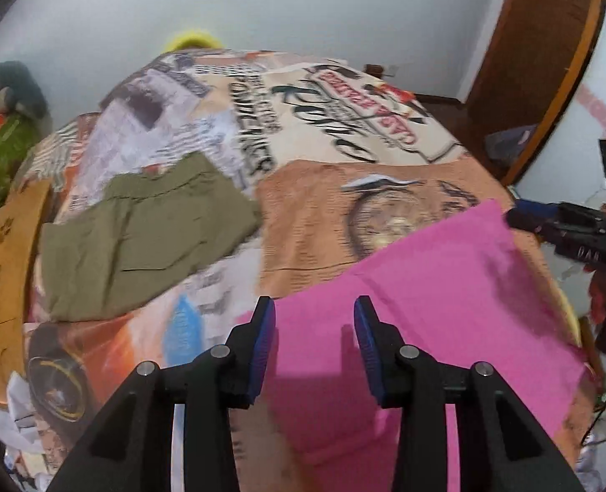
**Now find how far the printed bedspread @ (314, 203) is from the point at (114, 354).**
roughly 10.2 inches

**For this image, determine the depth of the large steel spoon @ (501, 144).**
I don't see any large steel spoon in this image.

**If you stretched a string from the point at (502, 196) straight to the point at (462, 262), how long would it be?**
They're about 8.7 inches apart.

